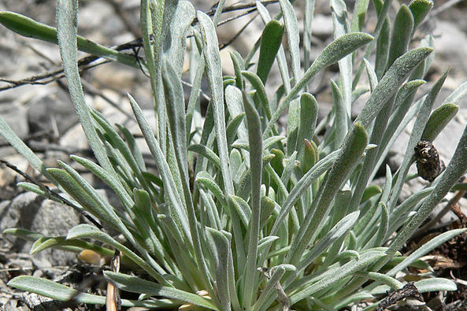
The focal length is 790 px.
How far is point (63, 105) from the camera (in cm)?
31.5
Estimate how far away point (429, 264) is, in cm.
21.5
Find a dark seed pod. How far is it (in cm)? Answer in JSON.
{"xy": [428, 161], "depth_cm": 18.4}
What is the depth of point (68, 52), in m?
0.176
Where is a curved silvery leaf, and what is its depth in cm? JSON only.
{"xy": [253, 201], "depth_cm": 16.8}
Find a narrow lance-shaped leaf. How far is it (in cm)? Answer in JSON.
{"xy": [219, 118], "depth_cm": 17.7}
